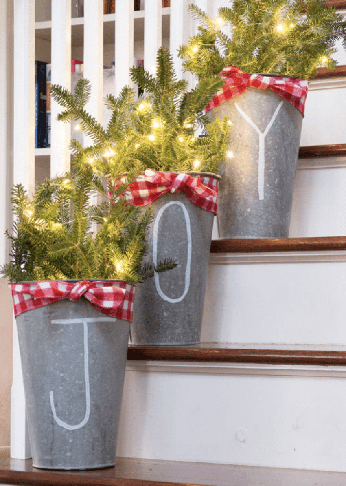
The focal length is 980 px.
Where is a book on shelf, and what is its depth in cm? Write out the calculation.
Pixel: (40, 104)
Edges: (40, 60), (40, 147)
Size in pixels = 147 - 60 = 87 px
Real size ≈ 25.3 cm
Distance = focal length * real size / size in pixels = 980 * 25.3 / 87 = 285.0 cm
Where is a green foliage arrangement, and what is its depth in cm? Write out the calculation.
Pixel: (149, 125)
Edges: (58, 118), (231, 127)
Size in pixels = sqrt((231 - 58)^2 + (127 - 118)^2) = 173 px
Real size ≈ 30.7 cm
Distance = focal length * real size / size in pixels = 980 * 30.7 / 173 = 173.9 cm
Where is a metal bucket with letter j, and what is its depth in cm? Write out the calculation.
Pixel: (72, 382)
Edges: (65, 280), (75, 468)
Size in pixels = sqrt((75 - 65)^2 + (468 - 280)^2) = 188 px
Real size ≈ 28.6 cm
Distance = focal length * real size / size in pixels = 980 * 28.6 / 188 = 149.1 cm
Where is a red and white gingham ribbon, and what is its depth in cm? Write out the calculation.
Pixel: (61, 290)
Edges: (12, 292), (133, 298)
Size in pixels = sqrt((133 - 12)^2 + (298 - 292)^2) = 121 px
Real size ≈ 18.4 cm
Distance = focal length * real size / size in pixels = 980 * 18.4 / 121 = 149.0 cm
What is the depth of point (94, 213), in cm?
163.4
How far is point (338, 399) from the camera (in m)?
1.519
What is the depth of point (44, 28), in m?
2.922
